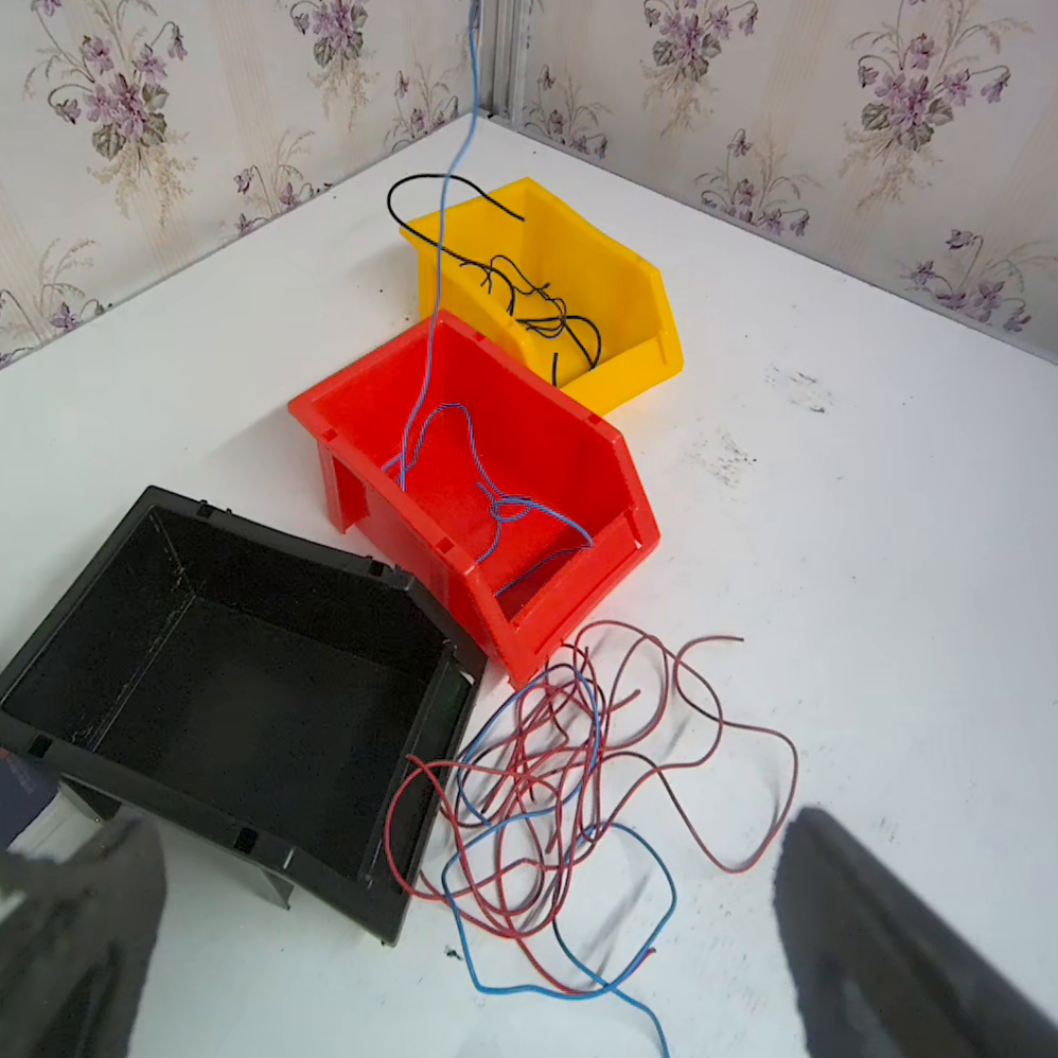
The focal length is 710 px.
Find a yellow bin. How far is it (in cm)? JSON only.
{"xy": [544, 283], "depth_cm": 57.1}
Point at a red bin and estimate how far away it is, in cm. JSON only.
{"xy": [530, 456], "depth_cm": 44.0}
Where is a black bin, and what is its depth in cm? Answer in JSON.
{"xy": [233, 681], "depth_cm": 36.7}
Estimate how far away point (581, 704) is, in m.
0.366
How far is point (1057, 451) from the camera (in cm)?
49.9
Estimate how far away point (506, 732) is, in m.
0.361
